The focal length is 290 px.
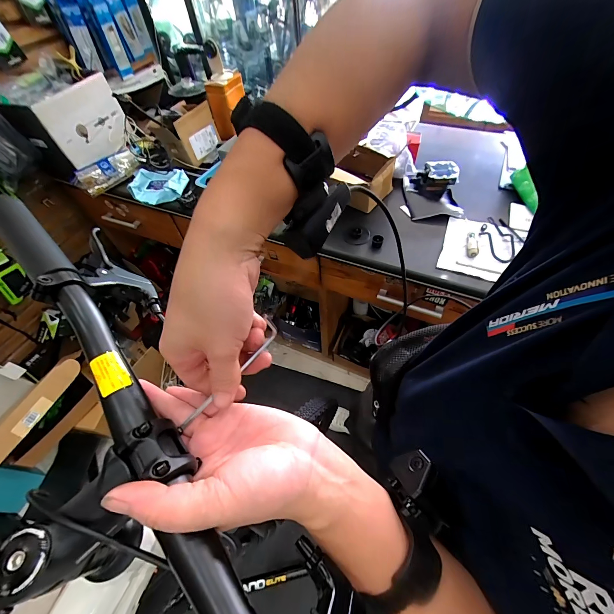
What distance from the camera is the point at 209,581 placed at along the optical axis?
15.7cm

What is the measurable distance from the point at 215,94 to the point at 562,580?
4.213 ft

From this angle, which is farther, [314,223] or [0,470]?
[0,470]

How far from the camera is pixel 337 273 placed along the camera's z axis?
2.958 feet

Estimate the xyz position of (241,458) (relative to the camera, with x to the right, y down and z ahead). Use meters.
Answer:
(-0.041, 0.095, 0.183)

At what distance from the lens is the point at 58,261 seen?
24.9 cm

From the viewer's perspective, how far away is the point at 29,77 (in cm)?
100.8

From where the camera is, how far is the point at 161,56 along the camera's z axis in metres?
1.413

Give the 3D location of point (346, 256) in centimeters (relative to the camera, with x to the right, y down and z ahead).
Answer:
(10.8, -13.8, 79.1)

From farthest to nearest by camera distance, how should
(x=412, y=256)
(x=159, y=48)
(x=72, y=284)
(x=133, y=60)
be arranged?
(x=159, y=48) > (x=133, y=60) > (x=412, y=256) > (x=72, y=284)

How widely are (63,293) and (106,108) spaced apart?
1247 mm

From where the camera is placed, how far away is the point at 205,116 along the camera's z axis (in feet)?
3.259

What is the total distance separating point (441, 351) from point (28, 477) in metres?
1.774

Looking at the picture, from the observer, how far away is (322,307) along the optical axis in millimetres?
1141

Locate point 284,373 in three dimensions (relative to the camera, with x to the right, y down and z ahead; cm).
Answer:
(-11.9, 34.6, 151.8)

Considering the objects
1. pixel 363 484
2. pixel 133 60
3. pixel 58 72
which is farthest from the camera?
pixel 133 60

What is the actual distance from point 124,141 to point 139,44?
540 millimetres

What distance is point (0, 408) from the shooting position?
1.176 metres

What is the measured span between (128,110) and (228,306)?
1392 mm

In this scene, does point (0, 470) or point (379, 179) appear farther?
point (0, 470)

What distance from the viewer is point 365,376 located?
1.472m

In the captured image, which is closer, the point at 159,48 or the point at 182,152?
the point at 182,152

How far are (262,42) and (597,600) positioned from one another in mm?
2294
